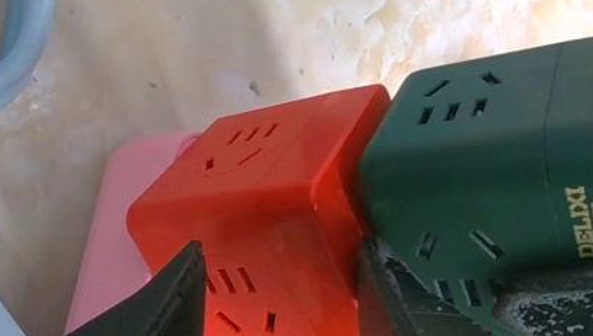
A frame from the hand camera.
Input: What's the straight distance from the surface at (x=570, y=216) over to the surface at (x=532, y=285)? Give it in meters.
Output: I'd say 0.017 meters.
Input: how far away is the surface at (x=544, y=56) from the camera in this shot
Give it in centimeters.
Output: Close to 15.2 centimeters.
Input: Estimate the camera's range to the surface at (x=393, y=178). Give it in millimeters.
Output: Close to 140 millimeters.
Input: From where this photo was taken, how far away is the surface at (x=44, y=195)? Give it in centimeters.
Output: The surface at (x=44, y=195) sits about 19.7 centimeters away.
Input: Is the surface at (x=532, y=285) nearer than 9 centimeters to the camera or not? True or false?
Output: false
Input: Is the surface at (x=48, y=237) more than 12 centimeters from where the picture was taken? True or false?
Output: true
